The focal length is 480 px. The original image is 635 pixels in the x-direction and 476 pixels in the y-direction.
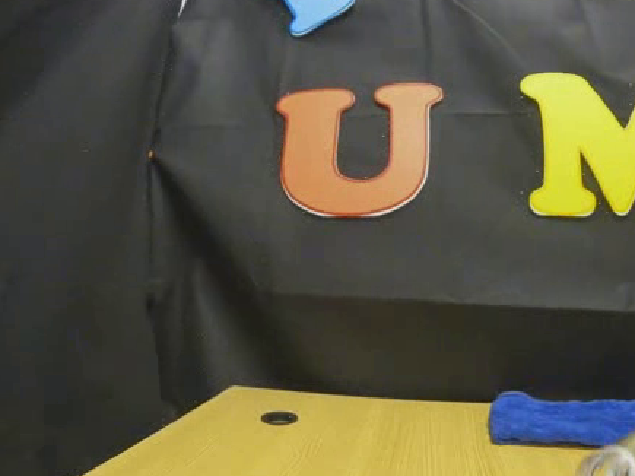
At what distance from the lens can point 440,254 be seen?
29.51 inches

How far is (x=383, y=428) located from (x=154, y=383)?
1.776 feet

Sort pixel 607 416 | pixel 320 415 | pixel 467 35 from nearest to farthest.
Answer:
1. pixel 607 416
2. pixel 320 415
3. pixel 467 35

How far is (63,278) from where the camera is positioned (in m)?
0.767

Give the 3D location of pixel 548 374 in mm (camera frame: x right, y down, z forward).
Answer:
(377, 236, 660)

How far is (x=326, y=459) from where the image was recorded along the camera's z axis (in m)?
0.475

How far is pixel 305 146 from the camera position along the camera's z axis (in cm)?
88.8

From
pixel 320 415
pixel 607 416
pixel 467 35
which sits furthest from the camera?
pixel 467 35

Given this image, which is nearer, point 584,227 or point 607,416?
point 607,416

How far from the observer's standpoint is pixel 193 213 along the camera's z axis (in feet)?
3.022

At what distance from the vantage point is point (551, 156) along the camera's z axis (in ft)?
2.330

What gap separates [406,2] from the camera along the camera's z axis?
882mm

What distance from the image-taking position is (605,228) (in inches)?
25.85

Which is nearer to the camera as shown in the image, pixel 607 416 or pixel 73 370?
pixel 607 416

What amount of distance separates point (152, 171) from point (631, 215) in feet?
3.020

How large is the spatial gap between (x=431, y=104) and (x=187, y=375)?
2.553ft

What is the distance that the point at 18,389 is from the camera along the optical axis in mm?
661

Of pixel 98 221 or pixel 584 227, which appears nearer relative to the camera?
pixel 584 227

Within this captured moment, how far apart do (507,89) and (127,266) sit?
32.03 inches

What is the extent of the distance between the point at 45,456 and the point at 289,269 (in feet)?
2.024

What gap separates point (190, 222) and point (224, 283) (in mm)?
162

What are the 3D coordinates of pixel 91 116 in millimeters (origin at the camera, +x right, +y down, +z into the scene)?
(-446, -298, 837)

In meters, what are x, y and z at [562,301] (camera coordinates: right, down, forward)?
(0.387, 0.099, 0.659)
